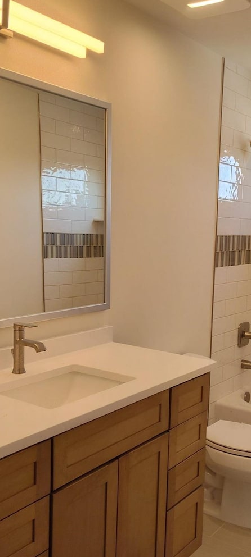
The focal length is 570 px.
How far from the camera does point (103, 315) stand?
2.48m

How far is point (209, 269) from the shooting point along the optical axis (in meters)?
3.29

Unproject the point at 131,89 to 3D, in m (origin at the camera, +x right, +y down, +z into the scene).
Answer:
(0.03, -0.84, 2.55)

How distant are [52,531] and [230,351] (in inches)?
89.6

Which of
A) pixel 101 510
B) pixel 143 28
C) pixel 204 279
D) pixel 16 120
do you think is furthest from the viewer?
pixel 204 279

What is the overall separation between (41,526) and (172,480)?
73 cm

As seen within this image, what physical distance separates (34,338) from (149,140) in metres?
1.13

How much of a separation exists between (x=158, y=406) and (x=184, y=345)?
116cm

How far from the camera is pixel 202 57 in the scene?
307cm

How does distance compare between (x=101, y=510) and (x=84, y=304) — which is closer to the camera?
(x=101, y=510)

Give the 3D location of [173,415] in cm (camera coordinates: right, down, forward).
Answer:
(17, 50, 203)

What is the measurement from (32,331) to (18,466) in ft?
2.64

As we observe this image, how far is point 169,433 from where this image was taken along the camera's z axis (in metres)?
2.03

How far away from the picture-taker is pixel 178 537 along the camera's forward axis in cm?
217

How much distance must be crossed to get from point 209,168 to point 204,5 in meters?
0.97

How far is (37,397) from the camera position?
1.99 m

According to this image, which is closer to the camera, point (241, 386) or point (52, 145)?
point (52, 145)

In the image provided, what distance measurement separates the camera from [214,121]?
3.23m

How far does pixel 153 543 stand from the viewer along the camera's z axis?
201 cm

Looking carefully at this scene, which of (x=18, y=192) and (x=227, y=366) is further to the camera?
(x=227, y=366)

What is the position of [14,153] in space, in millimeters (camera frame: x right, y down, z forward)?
(-384, -435, 2010)

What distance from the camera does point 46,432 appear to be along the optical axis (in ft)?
4.77

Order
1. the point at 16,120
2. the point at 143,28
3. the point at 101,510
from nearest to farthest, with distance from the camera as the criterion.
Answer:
1. the point at 101,510
2. the point at 16,120
3. the point at 143,28
